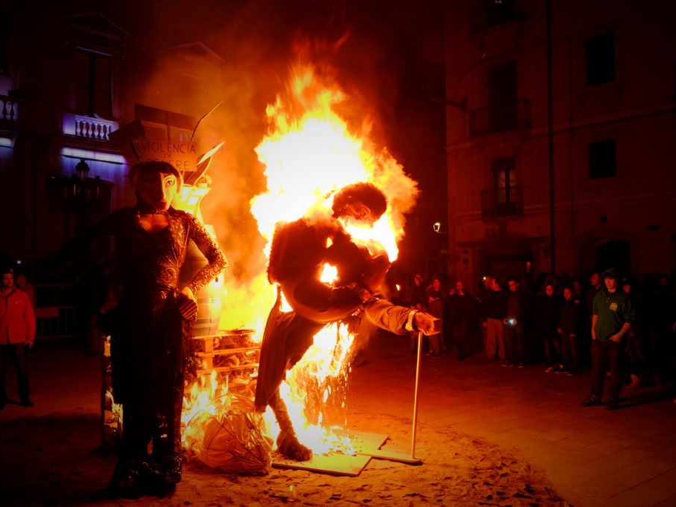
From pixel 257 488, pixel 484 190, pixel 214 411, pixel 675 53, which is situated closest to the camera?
pixel 257 488

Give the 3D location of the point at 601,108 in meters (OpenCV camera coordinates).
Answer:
(9.73, -5.34, 21.62)

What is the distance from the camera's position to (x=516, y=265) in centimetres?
2411

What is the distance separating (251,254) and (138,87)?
7703 millimetres

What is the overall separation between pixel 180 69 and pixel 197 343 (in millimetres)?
16172

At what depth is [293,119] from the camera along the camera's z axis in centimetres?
648

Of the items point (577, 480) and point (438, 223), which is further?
point (438, 223)

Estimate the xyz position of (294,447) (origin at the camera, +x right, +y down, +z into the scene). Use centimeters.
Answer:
(-40, 179, 540)

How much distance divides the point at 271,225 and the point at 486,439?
133 inches

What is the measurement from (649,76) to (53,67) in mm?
20337

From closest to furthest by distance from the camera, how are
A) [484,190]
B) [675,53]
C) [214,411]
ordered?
[214,411] < [675,53] < [484,190]

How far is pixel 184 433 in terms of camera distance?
5.63 m

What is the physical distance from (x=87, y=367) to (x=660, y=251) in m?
18.2

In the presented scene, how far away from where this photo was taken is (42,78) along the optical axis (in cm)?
1903

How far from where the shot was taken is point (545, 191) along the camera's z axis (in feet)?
75.2

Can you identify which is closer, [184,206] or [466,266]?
[184,206]

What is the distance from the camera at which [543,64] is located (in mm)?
23057

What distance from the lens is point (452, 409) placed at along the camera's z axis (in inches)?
317

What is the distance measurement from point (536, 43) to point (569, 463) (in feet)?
69.5

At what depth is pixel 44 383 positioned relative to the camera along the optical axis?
389 inches

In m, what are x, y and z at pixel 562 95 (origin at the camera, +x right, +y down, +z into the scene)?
(8.65, -6.08, 22.51)

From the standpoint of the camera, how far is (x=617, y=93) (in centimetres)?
2123
